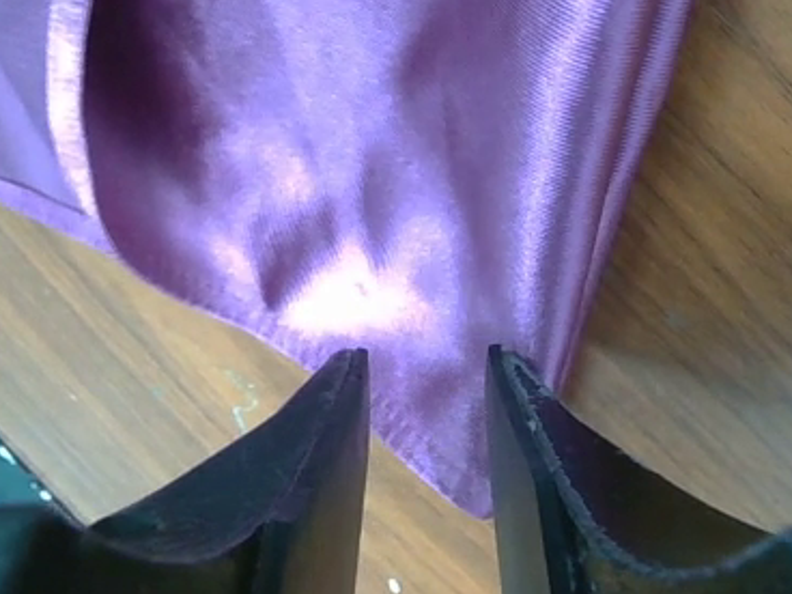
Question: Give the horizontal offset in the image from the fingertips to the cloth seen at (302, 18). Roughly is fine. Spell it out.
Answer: Left: two centimetres

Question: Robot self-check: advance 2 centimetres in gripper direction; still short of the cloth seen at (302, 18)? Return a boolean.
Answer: True

